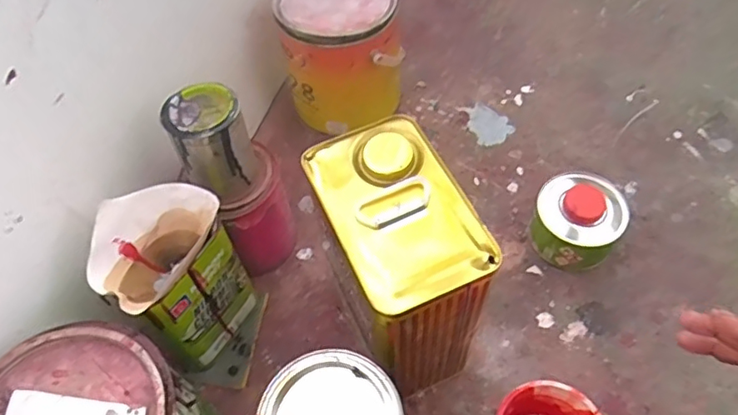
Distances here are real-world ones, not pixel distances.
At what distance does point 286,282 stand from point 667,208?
0.489 meters

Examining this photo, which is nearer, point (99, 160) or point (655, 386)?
point (99, 160)

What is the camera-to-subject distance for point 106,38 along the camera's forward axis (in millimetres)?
515

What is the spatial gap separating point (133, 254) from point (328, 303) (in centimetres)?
23.9

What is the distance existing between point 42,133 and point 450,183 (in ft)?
1.102

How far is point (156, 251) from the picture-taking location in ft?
1.824

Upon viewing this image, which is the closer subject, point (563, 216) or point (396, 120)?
point (396, 120)

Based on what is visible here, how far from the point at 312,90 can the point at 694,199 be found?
0.513 metres

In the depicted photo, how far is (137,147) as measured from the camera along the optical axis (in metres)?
0.583

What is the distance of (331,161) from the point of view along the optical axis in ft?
1.587

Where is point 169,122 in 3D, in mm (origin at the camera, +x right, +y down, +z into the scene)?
(-189, -81, 541)

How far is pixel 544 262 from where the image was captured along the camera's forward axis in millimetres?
693

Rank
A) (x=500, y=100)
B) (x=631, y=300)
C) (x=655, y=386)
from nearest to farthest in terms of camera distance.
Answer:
(x=655, y=386)
(x=631, y=300)
(x=500, y=100)

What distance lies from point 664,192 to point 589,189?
5.63 inches

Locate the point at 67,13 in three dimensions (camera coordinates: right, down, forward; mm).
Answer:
(-246, -158, 467)

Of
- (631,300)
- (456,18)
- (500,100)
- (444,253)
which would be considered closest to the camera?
(444,253)

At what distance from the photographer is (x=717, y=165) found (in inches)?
29.89

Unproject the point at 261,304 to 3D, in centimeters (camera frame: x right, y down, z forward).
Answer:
(-12.7, 11.5, 67.7)

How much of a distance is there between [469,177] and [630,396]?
32.5 cm

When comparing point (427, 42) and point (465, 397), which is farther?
point (427, 42)

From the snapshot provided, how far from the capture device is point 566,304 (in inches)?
26.04

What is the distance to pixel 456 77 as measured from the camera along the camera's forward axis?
875 mm

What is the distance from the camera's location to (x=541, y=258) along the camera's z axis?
69.6 cm
